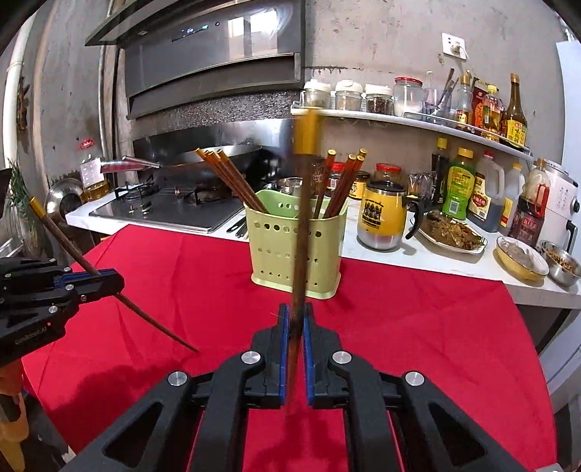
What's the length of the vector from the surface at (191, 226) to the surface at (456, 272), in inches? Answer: 24.6
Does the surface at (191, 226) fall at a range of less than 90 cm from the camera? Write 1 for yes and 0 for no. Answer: 1
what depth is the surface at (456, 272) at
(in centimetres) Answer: 39.5
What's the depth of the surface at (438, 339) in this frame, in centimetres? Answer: 25.8
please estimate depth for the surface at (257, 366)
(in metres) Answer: 0.073
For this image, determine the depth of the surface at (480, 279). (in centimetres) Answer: 36.4
